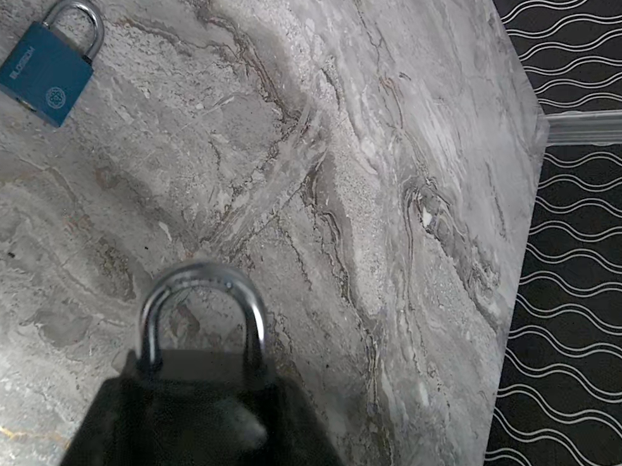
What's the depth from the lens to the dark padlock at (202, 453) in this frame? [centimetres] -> 8 cm
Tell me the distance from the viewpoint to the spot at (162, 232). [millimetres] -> 253 mm
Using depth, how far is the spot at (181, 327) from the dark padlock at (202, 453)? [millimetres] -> 202 mm
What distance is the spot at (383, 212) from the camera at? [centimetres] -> 44 cm
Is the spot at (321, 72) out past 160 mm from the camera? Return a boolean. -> True
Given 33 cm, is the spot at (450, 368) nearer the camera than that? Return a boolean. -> False
